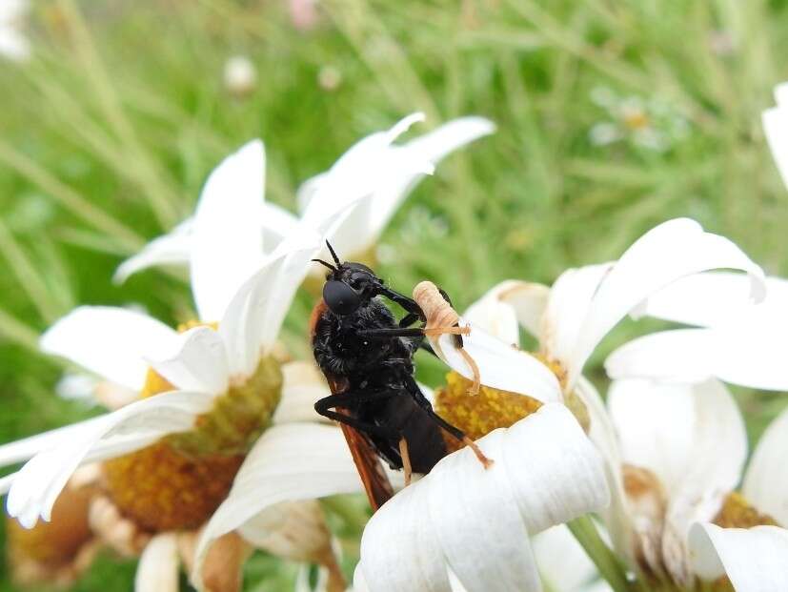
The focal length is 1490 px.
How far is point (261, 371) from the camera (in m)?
0.113
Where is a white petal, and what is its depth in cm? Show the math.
Location: (90, 442)
Opposite edges: (7, 501), (199, 393)
Size in the image = sqrt((199 - 7)^2 + (501 - 393)^2) = 220 px
Real size: about 1.4 cm
Depth = focal length * real size / size in the image = 1490 * 1.4 / 220 = 9.5 cm
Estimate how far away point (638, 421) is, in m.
0.113
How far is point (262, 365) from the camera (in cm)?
11.3
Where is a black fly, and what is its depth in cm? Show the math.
Location: (375, 377)
Opposite edges: (330, 245), (408, 479)
Size in the image = sqrt((408 - 330)^2 + (479 - 245)^2) = 247 px
Real size: about 1.6 cm
Depth = focal length * real size / size in the image = 1490 * 1.6 / 247 = 9.7 cm
